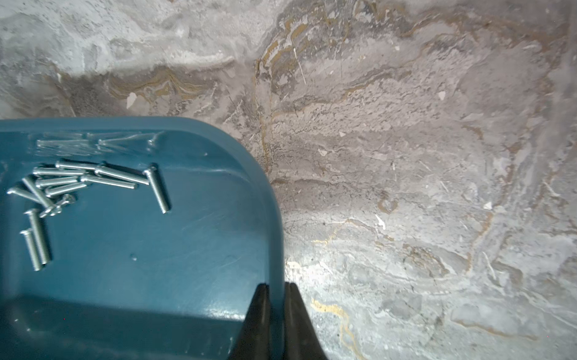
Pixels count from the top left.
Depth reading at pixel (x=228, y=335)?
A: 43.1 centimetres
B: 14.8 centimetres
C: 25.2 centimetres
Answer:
B
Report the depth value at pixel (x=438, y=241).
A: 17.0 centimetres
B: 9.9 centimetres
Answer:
A
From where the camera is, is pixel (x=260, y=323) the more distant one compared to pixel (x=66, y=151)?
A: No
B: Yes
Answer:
A
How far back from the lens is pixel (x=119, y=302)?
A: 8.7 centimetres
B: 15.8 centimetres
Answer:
B
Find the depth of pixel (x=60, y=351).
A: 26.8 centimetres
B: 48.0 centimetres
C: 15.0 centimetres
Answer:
C
